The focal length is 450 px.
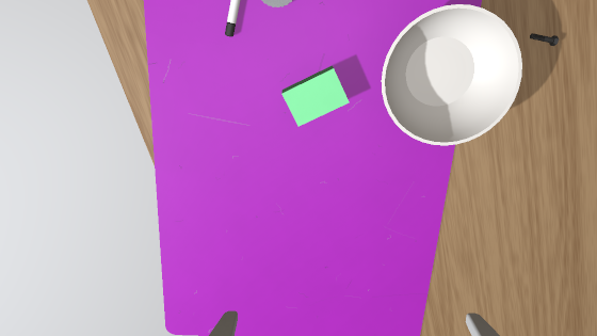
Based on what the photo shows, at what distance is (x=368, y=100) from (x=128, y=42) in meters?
0.223

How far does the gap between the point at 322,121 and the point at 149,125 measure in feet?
0.541

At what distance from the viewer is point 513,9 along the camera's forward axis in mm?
389

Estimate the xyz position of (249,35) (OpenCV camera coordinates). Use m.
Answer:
(-0.044, -0.118, 0.398)

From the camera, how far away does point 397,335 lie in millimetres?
521

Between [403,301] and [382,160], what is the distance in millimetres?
173

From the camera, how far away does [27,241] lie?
1.559m

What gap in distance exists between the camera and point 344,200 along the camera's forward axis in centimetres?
45.8

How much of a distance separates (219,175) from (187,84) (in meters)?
0.094

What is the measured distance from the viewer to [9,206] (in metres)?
1.510

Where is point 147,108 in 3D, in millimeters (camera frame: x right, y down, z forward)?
(-142, -56, 423)

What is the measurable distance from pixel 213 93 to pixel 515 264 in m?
0.369

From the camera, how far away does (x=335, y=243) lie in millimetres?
476

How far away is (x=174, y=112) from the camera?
424 mm

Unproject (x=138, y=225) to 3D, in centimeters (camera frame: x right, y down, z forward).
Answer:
(-54.5, 19.5, 153.7)

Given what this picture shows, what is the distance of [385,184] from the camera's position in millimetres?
451

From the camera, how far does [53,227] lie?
60.62 inches
